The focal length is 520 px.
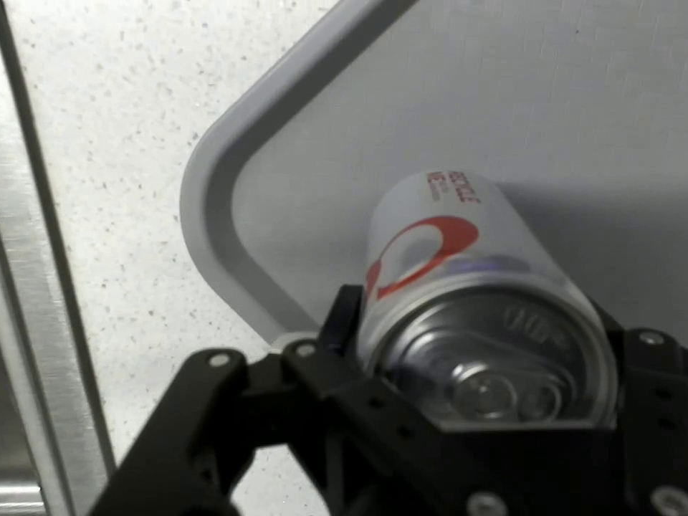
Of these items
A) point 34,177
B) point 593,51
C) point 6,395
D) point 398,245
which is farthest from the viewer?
point 6,395

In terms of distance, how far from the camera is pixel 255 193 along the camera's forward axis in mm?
251

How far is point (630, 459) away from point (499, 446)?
0.021 meters

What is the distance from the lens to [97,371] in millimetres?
290

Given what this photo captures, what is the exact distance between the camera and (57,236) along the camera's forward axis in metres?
0.264

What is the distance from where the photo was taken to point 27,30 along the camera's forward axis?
0.768 feet

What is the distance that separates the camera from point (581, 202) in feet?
0.808

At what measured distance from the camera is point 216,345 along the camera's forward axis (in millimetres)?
282

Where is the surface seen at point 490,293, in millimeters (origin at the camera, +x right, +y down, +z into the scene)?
(34, 8, 121)

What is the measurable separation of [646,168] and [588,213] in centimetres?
3.2

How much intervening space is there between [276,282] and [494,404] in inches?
6.26

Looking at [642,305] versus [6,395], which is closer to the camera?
[642,305]

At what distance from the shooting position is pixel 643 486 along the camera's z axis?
2.80 inches

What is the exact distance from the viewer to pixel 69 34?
0.234m

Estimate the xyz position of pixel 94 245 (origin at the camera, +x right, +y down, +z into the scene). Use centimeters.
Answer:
(-12.5, -0.6, 26.6)

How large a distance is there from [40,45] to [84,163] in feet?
0.176

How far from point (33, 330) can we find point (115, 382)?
50 millimetres

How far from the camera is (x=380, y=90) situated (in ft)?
0.766

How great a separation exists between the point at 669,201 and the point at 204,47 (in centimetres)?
22.7

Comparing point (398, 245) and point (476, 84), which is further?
point (476, 84)

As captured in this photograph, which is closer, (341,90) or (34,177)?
(341,90)

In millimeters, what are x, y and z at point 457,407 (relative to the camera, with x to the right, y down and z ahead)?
(27, 36, 125)

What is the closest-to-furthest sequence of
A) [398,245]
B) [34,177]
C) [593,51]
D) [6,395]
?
[398,245]
[593,51]
[34,177]
[6,395]
